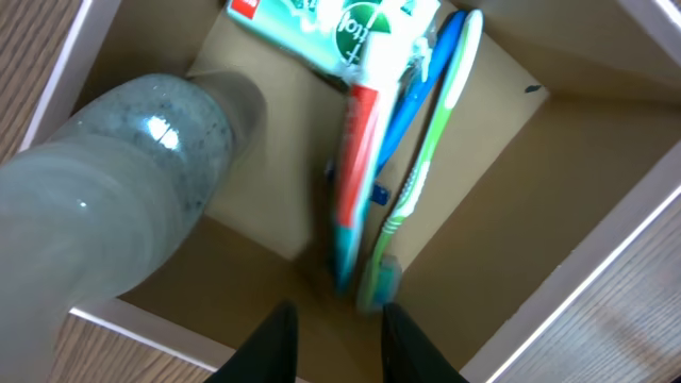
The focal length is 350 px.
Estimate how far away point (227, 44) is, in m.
0.185
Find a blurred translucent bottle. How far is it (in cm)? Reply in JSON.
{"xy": [128, 201], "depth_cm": 8.3}
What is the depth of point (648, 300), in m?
0.276
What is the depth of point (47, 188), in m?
0.073
